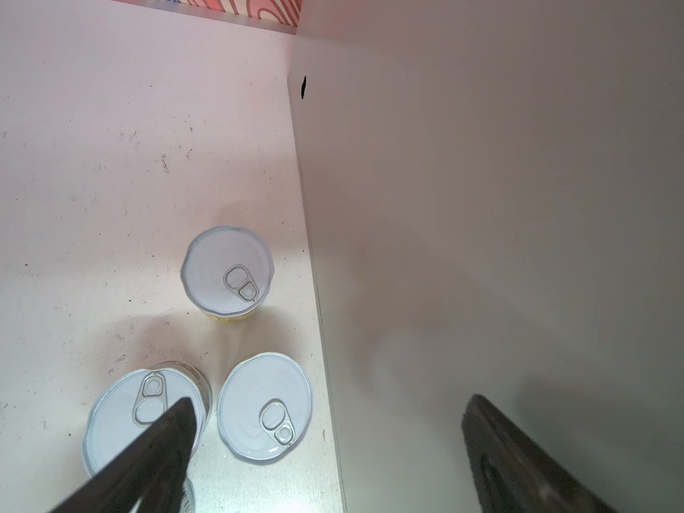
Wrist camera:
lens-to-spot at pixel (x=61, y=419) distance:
22.4 cm
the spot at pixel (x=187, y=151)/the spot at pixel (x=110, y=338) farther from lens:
the spot at pixel (x=187, y=151)
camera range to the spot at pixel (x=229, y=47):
36.9 cm
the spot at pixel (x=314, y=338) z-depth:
30.9 cm
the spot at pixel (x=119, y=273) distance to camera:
26.2 cm
